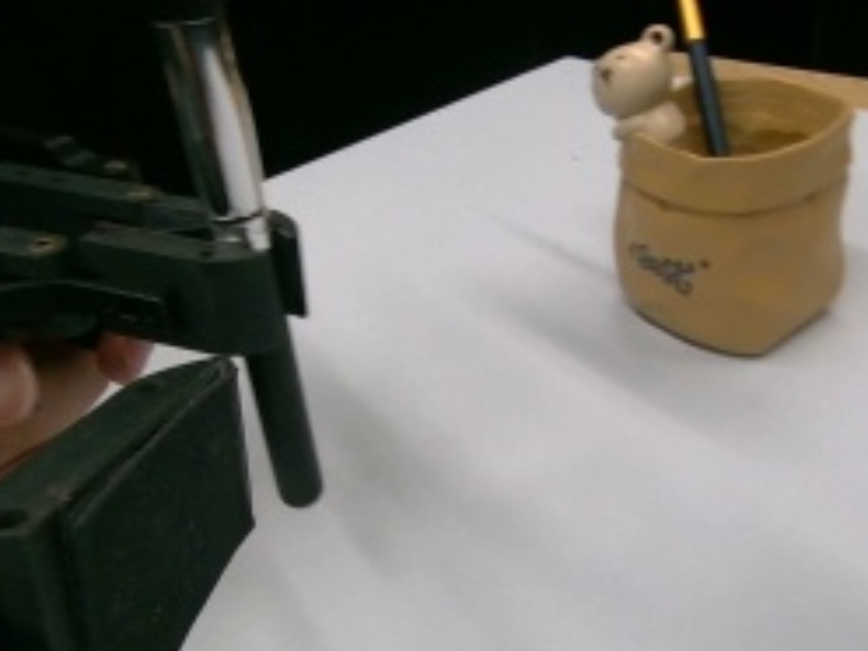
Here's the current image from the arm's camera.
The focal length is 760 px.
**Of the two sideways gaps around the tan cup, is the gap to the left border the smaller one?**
no

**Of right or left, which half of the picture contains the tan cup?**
right

